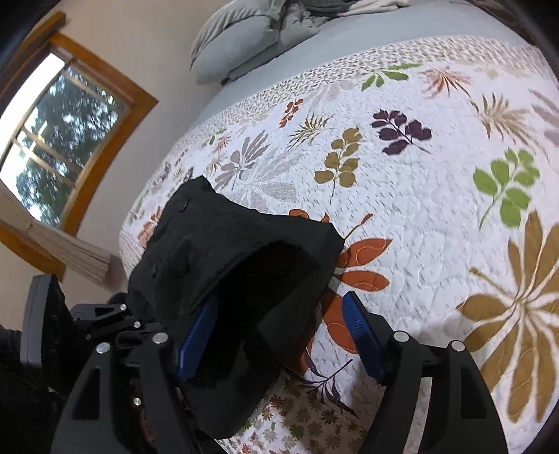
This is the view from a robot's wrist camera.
(1) Along the viewing direction, how far away is the spot at <319, 332>? Use a full sentence.
Solution: Measured from the camera, the spot at <319, 332> is 15.7 centimetres away.
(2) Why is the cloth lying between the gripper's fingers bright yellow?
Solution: The cloth between the fingers isn't yellow; it's black or very dark grey.
(3) Report the depth value at the point seen at <227, 251>. Use a full sentence.
Solution: The point seen at <227, 251> appears at a camera distance of 13.5 centimetres.
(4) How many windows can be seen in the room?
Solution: There is one window in view.
(5) distance camera the point seen at <419, 175>
Use a full sentence.
Solution: From where the picture was taken, the point seen at <419, 175> is about 15.9 centimetres away.
(6) distance camera the spot at <319, 165>
Use a full sentence.
Solution: The estimated depth of the spot at <319, 165> from the camera is 25.5 centimetres.
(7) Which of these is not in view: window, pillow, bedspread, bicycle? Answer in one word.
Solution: Bicycle
